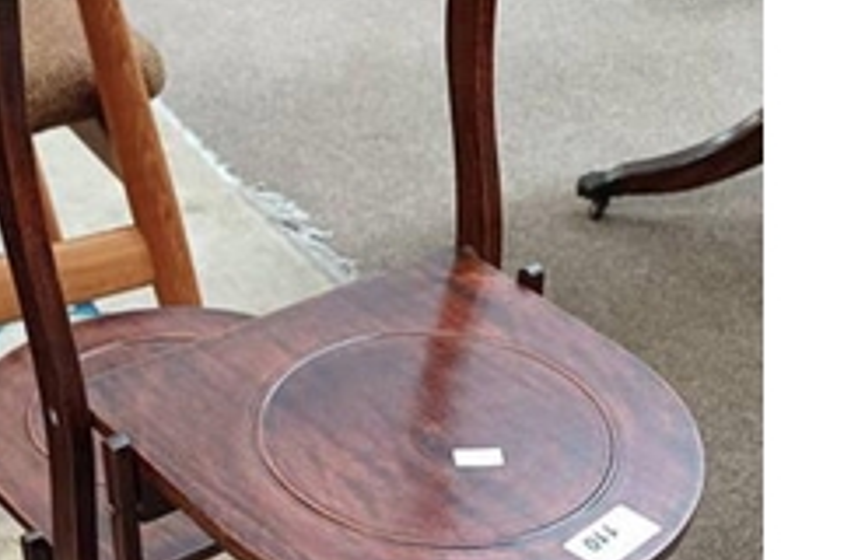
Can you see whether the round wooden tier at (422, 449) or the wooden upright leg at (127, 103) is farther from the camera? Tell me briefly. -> The wooden upright leg is further.
